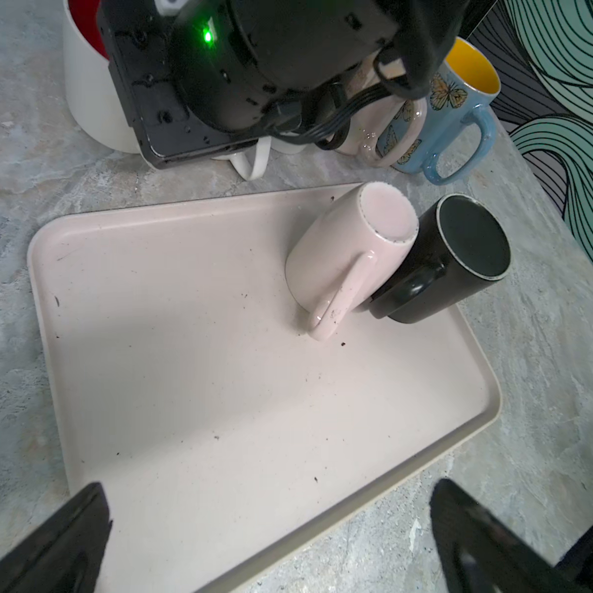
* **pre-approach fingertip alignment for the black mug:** 14.9cm right, 0.2cm up
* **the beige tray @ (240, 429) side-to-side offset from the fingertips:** 1.9cm left
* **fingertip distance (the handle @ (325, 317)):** 17.5cm
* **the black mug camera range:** 25.6cm
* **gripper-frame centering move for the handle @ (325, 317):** 4.7cm right, 3.6cm down
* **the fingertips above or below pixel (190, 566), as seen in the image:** above
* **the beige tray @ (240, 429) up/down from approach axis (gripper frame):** 10.3cm down
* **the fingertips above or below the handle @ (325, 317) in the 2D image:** below
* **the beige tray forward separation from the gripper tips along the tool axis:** 12.5cm
